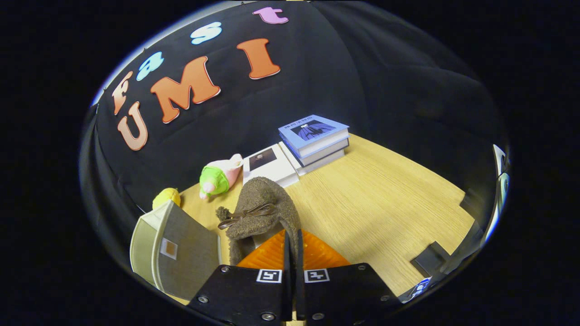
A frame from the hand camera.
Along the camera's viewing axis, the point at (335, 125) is 41.3 cm out.
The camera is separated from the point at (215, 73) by 49.6 cm.
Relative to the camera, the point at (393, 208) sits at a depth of 23.9 cm.
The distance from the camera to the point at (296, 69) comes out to 61.7 cm.
